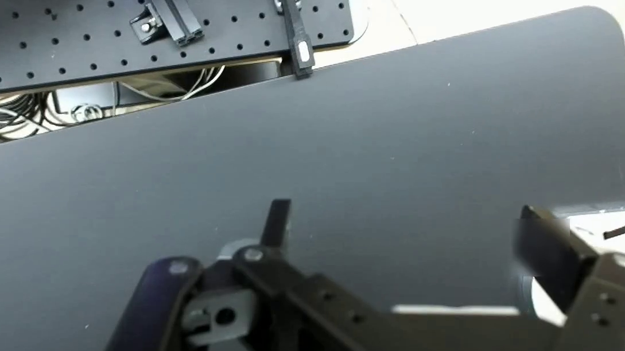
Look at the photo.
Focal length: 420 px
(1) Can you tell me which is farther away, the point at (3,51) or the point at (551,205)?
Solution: the point at (551,205)
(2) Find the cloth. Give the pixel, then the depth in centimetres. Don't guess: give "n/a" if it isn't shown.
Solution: n/a
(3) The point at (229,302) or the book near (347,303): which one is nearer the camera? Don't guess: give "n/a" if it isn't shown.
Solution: n/a
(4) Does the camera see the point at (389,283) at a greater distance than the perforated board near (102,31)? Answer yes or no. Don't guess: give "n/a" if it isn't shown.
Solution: yes
